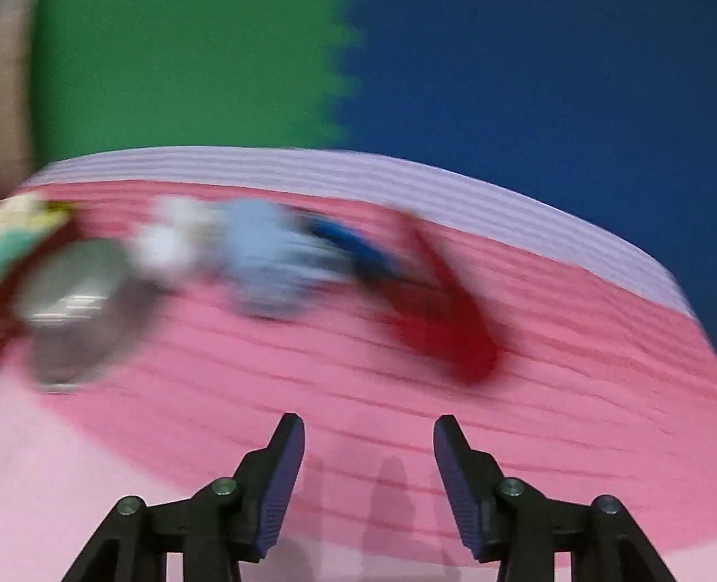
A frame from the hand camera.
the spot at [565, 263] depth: 32.2 centimetres
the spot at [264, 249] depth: 20.8 centimetres
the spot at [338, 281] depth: 24.5 centimetres
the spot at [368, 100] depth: 42.6 centimetres
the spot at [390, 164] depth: 43.5 centimetres
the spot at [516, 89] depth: 37.1 centimetres
